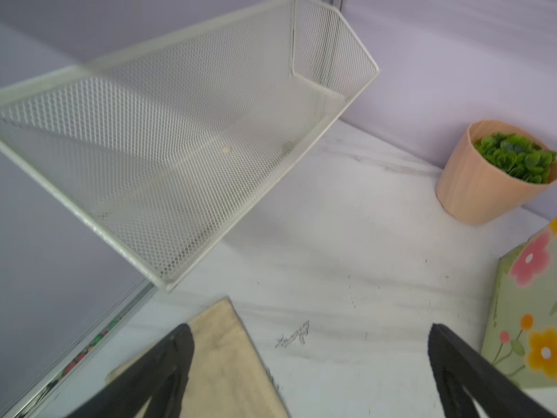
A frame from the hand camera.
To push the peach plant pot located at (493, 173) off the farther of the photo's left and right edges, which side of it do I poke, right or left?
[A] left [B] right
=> B
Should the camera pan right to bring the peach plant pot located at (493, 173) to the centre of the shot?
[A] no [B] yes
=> B
